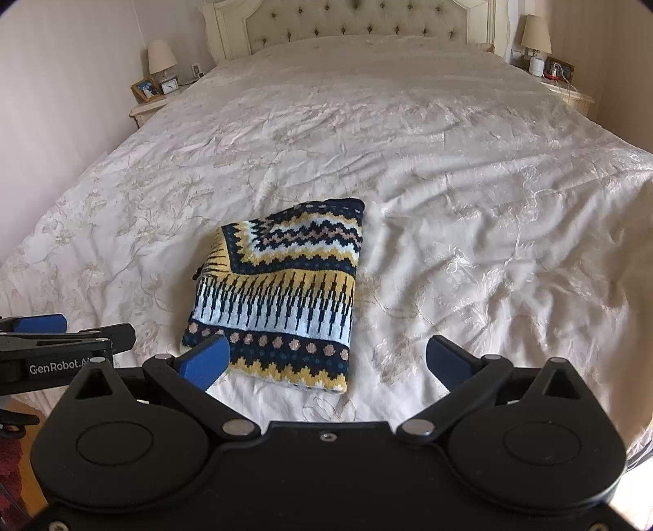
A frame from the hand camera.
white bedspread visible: yep
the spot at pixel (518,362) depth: 10.9 inches
